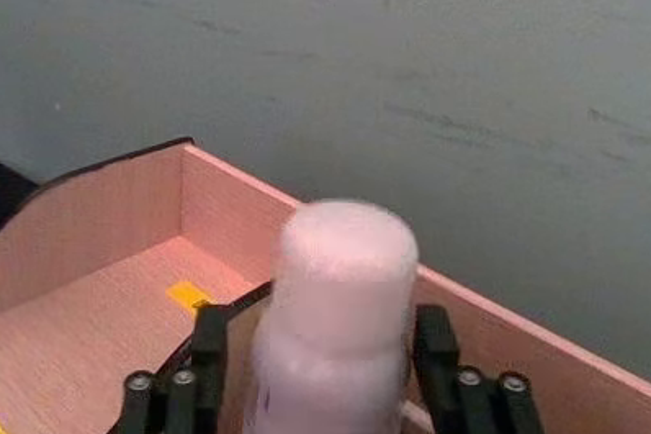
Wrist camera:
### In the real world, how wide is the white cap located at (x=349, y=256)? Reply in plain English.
That'd be about 0.035 m.

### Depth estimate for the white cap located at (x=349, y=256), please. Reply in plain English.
Approximately 0.155 m.

